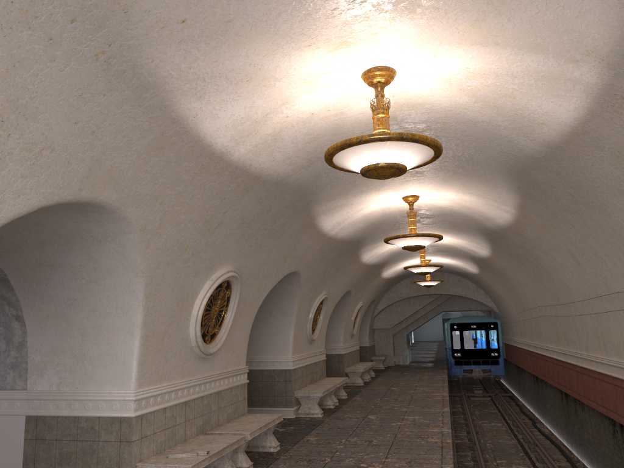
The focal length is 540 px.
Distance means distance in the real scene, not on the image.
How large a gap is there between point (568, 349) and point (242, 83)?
375 inches

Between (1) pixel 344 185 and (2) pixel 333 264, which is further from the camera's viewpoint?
(2) pixel 333 264

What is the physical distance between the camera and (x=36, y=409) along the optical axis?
227 inches

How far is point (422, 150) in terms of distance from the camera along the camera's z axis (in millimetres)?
4405

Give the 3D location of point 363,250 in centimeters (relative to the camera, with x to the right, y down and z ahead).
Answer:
(124, 39, 1301)

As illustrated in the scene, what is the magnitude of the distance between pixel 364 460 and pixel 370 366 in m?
11.2

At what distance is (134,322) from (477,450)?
867 cm

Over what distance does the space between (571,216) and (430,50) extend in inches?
148

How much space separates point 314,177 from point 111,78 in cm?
377

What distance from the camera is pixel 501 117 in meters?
5.32

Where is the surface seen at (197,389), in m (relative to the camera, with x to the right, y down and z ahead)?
(-1.47, 1.99, 6.92)

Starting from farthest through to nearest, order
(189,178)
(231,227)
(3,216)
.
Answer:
1. (231,227)
2. (189,178)
3. (3,216)

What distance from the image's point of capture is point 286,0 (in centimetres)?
358

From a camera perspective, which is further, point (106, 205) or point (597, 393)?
point (597, 393)

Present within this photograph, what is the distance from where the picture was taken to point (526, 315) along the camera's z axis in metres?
15.6

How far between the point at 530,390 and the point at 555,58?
51.2 ft

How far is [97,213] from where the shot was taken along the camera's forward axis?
4630 mm

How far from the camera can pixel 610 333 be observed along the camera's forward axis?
26.4ft

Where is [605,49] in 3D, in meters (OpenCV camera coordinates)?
(1.94, -1.22, 3.56)

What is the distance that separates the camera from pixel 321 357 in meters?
13.9

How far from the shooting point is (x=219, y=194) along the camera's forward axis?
5798 mm

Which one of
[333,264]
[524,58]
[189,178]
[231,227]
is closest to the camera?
[524,58]

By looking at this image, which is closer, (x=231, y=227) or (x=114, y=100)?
(x=114, y=100)
